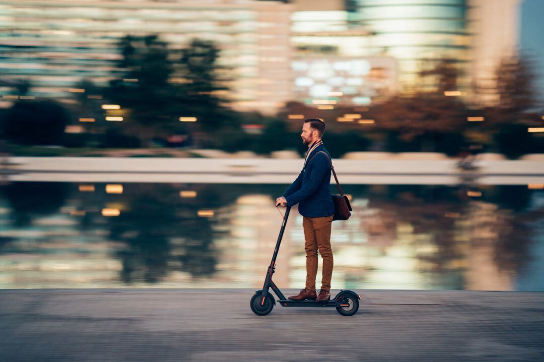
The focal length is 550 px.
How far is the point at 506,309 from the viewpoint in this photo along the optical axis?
5.24 meters

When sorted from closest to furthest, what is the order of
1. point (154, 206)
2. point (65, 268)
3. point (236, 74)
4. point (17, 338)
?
1. point (17, 338)
2. point (65, 268)
3. point (154, 206)
4. point (236, 74)

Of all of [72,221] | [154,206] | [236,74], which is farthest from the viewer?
[236,74]

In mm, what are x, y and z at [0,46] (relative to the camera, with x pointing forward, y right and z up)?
(67750, -33419, 16539)

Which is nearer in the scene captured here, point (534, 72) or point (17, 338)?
point (17, 338)

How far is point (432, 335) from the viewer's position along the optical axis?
455 centimetres

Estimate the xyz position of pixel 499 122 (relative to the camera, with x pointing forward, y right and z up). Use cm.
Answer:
(4259, 1765, 455)

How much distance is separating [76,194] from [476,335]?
1626cm

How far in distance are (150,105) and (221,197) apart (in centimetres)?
3189

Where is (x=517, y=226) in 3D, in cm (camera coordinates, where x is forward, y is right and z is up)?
(1222, 546, -101)

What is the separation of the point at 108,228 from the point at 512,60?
136ft

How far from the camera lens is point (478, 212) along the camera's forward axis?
14.9m

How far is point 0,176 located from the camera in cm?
2883

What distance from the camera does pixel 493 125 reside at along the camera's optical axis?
140 ft

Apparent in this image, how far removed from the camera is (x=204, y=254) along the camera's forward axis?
8781mm

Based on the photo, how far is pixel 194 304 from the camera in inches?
208

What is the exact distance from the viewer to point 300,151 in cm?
4172

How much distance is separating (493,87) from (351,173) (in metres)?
18.2

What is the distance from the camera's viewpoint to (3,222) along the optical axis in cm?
1220

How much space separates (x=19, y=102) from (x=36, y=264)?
44568 mm

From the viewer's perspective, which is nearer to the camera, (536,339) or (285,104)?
(536,339)

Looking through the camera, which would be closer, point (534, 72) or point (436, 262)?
point (436, 262)

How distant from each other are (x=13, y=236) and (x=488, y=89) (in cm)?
4175
